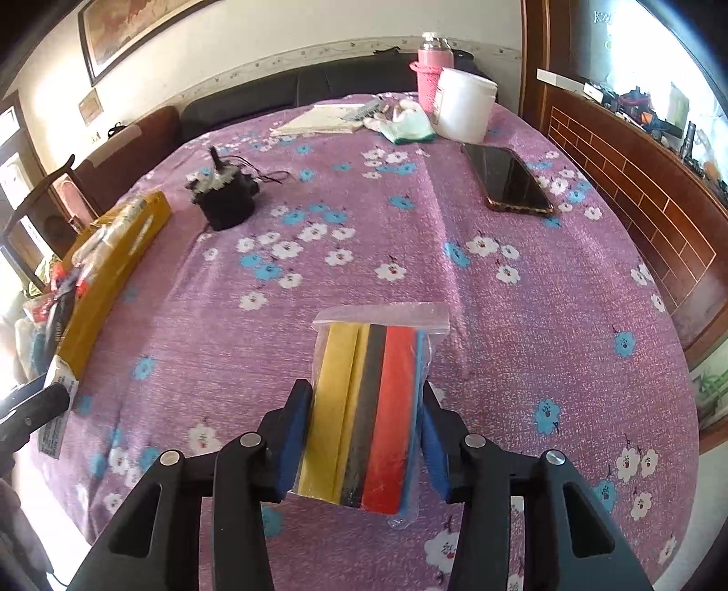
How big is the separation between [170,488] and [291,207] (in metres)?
0.27

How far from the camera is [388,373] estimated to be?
4.33 inches

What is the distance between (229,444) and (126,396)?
6.84 inches

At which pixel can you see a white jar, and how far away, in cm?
(464, 109), 28.6 cm

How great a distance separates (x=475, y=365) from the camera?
0.15 meters

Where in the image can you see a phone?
(512, 179)

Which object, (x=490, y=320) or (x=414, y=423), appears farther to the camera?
(x=490, y=320)

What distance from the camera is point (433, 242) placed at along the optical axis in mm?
214

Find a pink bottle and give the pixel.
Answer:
[432,68]

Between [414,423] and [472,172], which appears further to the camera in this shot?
[472,172]

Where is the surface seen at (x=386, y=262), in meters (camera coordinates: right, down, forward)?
(0.020, -0.038, 0.206)

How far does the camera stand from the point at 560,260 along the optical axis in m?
0.19

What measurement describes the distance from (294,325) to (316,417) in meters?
0.09

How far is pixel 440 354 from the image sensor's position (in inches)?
6.20

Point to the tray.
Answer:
[114, 259]

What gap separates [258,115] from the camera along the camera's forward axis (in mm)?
1209

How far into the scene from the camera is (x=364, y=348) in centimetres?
11.7

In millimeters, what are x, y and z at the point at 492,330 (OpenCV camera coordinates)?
(83, 11, 162)

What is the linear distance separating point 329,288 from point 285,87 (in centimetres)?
157.3

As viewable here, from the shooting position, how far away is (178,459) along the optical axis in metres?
0.06

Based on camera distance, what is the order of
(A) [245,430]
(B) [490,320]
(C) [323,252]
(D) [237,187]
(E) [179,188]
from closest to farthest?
1. (A) [245,430]
2. (B) [490,320]
3. (C) [323,252]
4. (D) [237,187]
5. (E) [179,188]
